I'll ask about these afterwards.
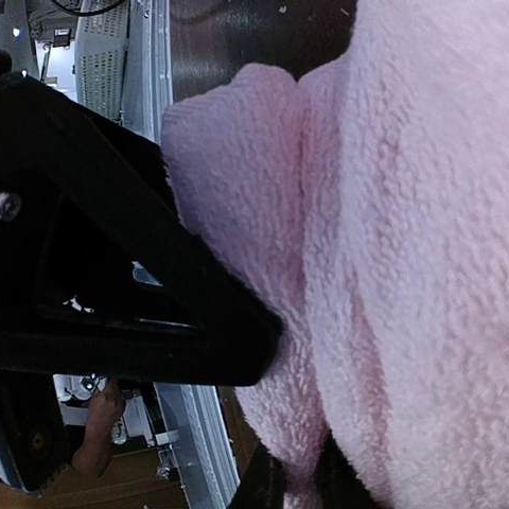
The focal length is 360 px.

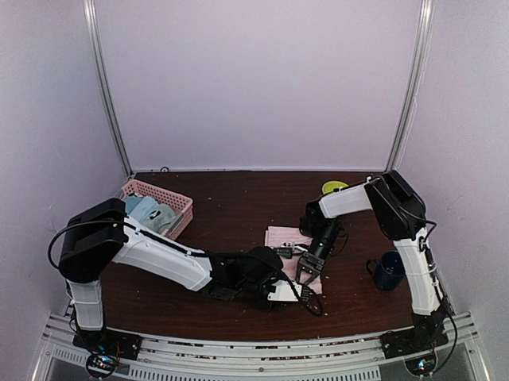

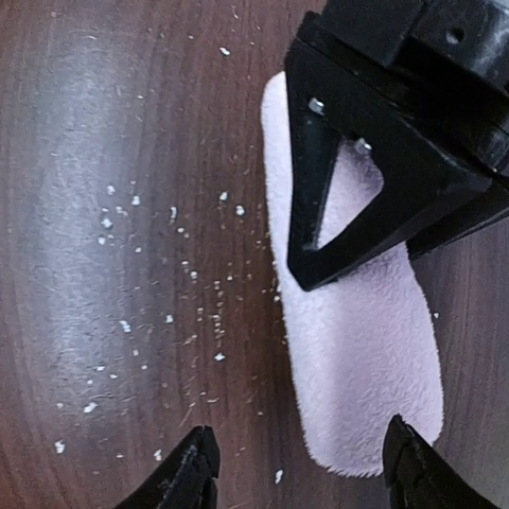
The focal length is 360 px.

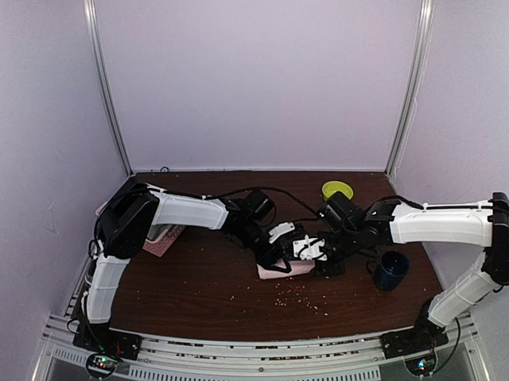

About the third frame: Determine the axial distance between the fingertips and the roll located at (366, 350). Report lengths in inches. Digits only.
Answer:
1.2
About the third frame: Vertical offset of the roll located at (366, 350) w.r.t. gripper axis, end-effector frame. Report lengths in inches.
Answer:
up by 0.4
